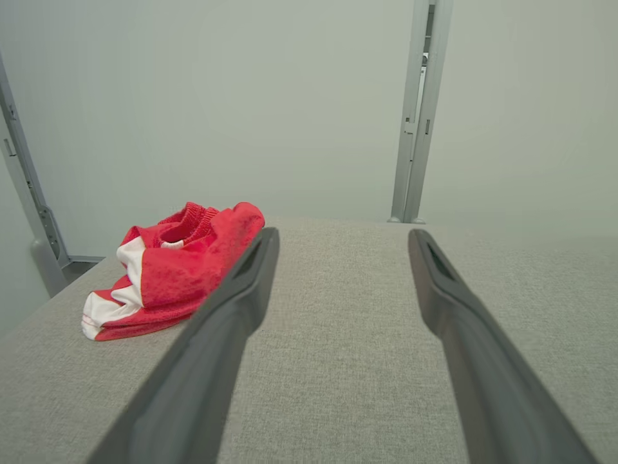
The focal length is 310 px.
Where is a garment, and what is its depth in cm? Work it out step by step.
Location: (177, 255)
Edges: (112, 339), (211, 208)
Span in pixels = √((211 - 112)² + (339 - 208)²) = 164 px
Real span ≈ 17.1 cm
Distance from the camera = focal length · real span / span in pixels = 310 · 17.1 / 164 = 32.3 cm
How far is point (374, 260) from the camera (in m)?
0.405
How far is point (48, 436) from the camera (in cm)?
20.9
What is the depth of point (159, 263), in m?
0.297
